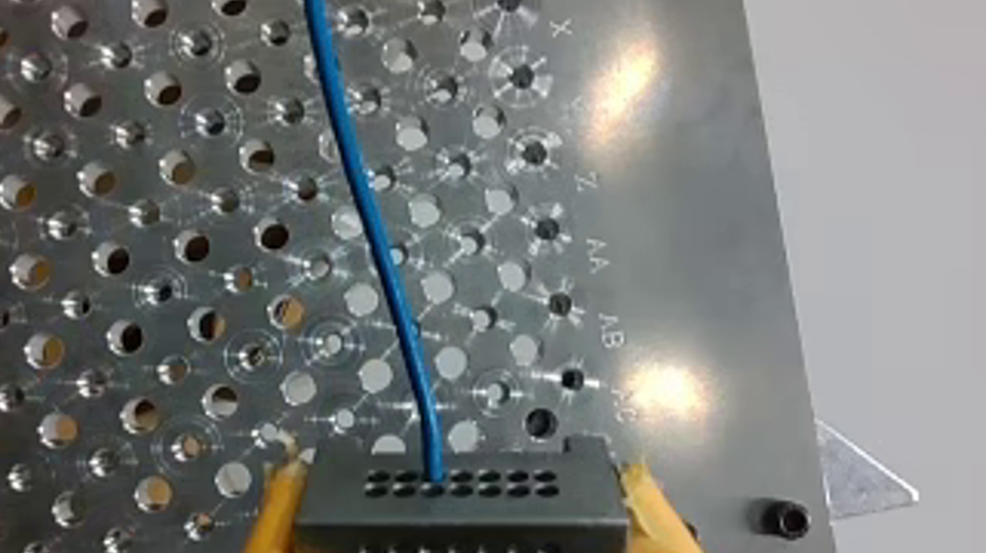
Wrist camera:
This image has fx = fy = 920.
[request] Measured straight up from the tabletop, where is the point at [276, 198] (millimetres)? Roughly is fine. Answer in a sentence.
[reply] The point at [276, 198] is 0 millimetres above the tabletop.
